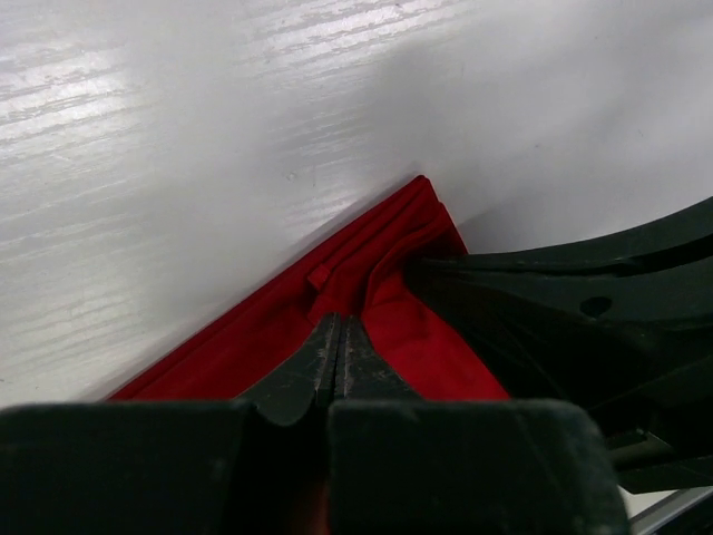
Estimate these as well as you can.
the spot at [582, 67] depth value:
18.5 centimetres
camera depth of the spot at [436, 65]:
16.1 centimetres
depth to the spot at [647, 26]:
18.8 centimetres
